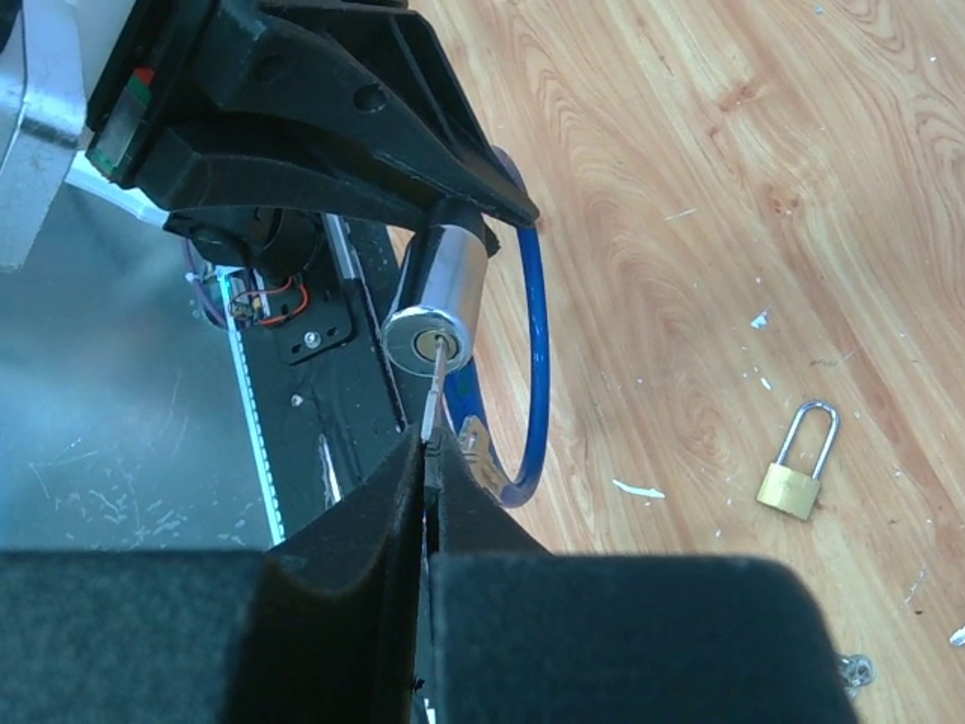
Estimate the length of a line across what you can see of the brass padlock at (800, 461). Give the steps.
Real size ≈ 7.4 cm
Edge pixels: (781, 511), (825, 401)
Size in the image = √((825 - 781)² + (511 - 401)²) = 118 px
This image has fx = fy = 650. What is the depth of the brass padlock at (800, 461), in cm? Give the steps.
Distance = focal length × real size / size in the image = 650 × 7.4 / 118 = 40.8 cm
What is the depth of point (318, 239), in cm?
54.8
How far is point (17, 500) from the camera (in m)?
0.618
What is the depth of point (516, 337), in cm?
48.3
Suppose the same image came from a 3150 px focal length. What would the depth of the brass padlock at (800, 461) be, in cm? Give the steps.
Distance = focal length × real size / size in the image = 3150 × 7.4 / 118 = 197.5 cm
